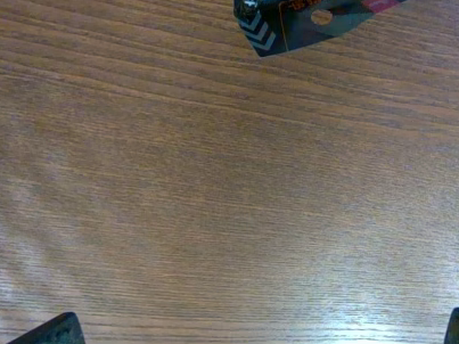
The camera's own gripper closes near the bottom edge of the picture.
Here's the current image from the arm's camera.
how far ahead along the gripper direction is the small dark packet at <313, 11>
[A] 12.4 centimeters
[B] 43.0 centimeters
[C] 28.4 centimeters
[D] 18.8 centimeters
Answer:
A
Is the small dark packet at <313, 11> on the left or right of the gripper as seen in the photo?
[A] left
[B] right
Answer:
B
